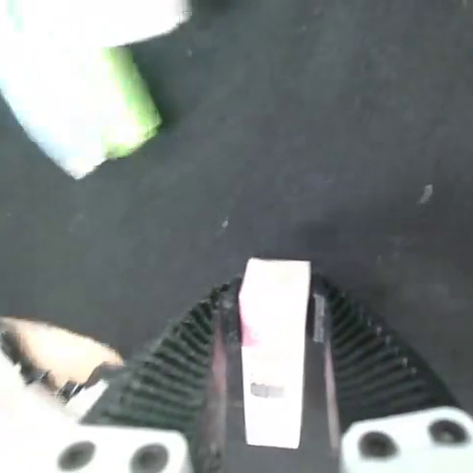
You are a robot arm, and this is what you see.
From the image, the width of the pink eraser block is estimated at 18mm.
